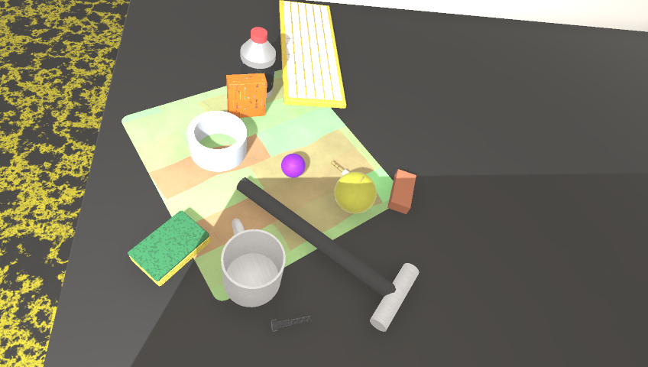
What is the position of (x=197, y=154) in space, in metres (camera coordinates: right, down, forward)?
(-0.211, -0.049, 0.637)

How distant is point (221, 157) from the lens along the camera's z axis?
2.087ft

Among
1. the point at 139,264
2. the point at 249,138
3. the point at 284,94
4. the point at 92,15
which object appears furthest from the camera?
the point at 92,15

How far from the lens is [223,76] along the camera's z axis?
0.800 metres

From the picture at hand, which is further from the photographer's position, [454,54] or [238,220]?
[454,54]

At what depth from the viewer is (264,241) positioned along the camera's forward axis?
55.1 centimetres

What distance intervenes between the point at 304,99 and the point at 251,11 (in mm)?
332

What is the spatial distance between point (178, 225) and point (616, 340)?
2.362ft

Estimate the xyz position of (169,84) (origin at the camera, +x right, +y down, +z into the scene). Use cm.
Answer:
(-30.7, -19.7, 76.0)

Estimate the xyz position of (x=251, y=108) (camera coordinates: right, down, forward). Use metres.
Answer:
(-0.138, -0.144, 0.730)

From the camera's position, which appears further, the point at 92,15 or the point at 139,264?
the point at 92,15

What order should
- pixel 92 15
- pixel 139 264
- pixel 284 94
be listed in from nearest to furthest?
1. pixel 139 264
2. pixel 284 94
3. pixel 92 15

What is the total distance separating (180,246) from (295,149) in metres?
0.278

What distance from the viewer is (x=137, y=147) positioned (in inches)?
26.14

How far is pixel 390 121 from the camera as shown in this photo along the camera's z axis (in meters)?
0.812

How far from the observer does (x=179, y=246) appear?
1.810ft

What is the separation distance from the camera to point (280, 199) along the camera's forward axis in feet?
2.152

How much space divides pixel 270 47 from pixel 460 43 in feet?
1.900

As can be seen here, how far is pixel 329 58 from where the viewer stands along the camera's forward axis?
871mm

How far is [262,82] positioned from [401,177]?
1.005ft

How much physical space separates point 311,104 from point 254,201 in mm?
264

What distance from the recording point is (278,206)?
618 millimetres

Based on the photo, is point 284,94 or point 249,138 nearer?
point 249,138
